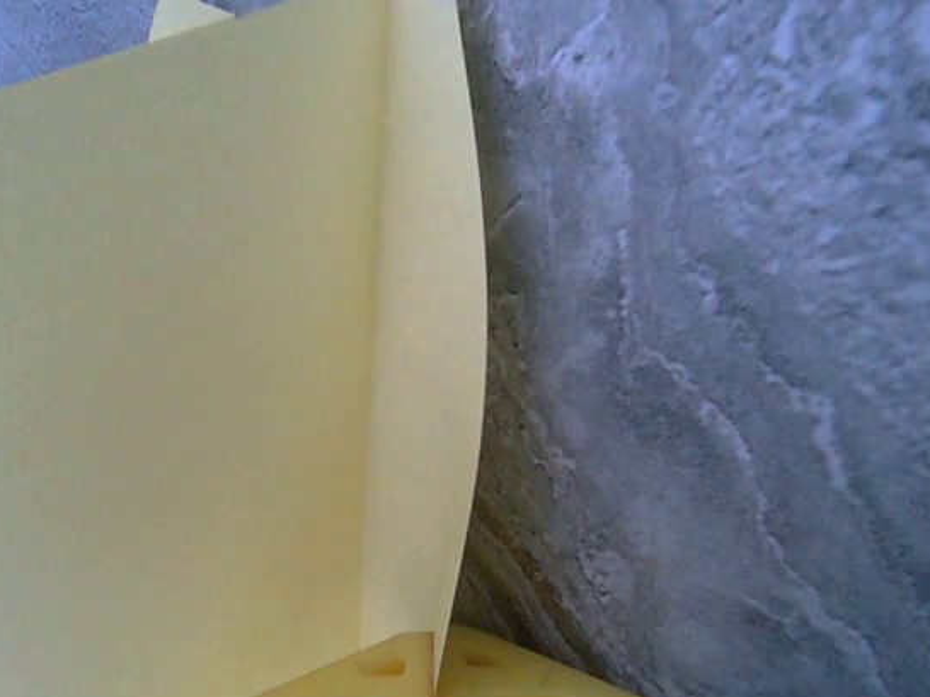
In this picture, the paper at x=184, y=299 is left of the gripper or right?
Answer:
Left.
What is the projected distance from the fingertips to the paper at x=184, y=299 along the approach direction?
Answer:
1.5 centimeters in the pointing direction.
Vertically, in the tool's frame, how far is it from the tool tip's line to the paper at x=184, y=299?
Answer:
Approximately 4.8 centimeters up.
